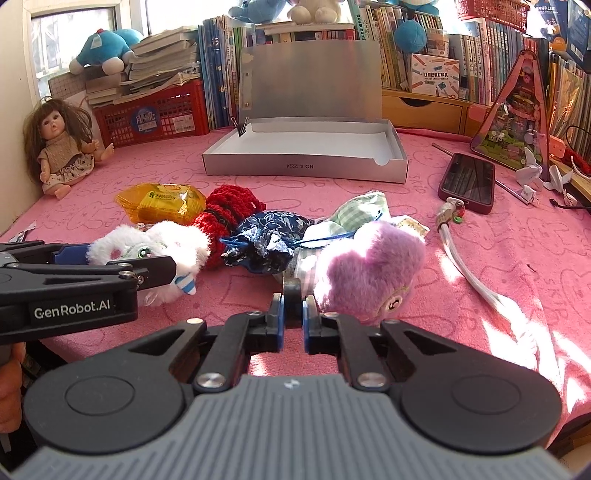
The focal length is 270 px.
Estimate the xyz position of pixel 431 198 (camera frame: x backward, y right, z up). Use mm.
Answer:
(-323, 180, 48)

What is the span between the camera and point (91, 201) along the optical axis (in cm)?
39.2

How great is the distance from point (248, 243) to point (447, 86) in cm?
59.0

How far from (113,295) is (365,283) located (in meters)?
0.14

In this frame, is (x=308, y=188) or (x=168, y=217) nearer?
(x=168, y=217)

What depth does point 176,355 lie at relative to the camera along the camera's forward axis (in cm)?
6.5

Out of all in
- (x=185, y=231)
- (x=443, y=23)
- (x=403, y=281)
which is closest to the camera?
(x=403, y=281)

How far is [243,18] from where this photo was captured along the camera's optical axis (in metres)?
0.52

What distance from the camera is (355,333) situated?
0.270 feet

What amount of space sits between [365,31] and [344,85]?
17.2 cm

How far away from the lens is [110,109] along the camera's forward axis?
2.006 feet

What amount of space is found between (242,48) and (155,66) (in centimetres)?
22.7

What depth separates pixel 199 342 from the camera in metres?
0.08

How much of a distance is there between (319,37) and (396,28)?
188 mm

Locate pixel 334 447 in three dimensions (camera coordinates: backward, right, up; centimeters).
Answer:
(-3.6, 0.7, -3.6)

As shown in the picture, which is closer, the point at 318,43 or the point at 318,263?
the point at 318,263

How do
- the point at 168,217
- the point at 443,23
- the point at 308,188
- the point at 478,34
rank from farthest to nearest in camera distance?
the point at 443,23
the point at 478,34
the point at 308,188
the point at 168,217

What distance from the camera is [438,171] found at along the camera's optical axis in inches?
15.27

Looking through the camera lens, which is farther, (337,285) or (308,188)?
(308,188)

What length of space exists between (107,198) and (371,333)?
18.59 inches

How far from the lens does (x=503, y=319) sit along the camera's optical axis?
0.556ft

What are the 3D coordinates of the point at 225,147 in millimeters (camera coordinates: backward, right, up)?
(-461, -121, 155)

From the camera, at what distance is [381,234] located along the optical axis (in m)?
0.17
